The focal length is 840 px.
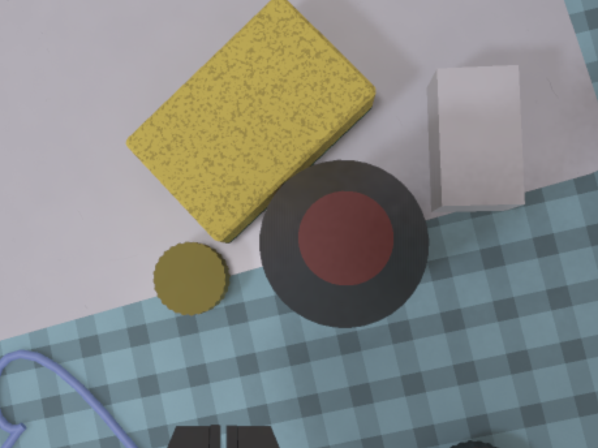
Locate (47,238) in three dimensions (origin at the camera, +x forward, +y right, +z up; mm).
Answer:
(446, -137, -8)

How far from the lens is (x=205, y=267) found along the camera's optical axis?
1.384 ft

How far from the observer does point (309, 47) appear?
1.333 ft

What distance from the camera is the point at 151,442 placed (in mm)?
438

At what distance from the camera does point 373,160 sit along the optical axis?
442 millimetres

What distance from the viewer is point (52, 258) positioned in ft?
1.461

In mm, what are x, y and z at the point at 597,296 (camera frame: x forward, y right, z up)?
(434, 149, -36)

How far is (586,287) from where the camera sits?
1.427 ft

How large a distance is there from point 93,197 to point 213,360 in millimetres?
109

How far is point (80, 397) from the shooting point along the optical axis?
0.441 metres

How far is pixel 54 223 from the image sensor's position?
1.464 ft

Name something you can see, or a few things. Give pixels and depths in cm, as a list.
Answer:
- sponge (252, 119): 40.6 cm
- block (474, 140): 39.8 cm
- cap (190, 278): 42.2 cm
- bottle (344, 244): 26.7 cm
